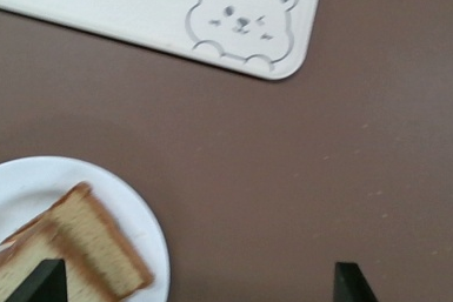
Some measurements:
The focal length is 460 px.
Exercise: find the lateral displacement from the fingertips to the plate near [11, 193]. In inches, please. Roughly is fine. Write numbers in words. left by eight inches
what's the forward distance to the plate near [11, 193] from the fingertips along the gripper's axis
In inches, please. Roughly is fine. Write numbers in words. ten inches
